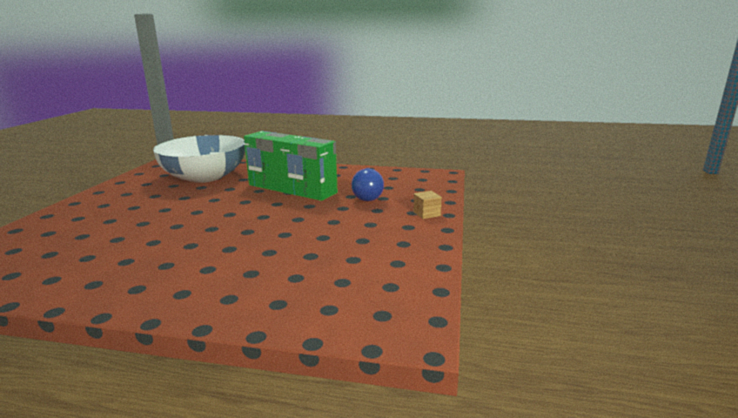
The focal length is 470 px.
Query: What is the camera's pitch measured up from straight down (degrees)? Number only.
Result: 68
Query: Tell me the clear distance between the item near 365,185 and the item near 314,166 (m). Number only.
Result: 0.040
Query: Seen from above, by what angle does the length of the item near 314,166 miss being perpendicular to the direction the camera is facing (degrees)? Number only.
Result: 31
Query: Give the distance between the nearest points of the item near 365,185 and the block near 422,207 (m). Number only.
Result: 0.066
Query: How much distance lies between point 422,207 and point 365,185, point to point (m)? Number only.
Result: 0.108
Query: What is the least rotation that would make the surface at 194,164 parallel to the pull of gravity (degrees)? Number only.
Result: 11
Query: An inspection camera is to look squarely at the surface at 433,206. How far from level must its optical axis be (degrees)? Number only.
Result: 0
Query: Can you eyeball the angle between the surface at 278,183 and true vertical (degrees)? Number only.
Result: 0
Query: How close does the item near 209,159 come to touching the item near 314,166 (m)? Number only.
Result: 0.030
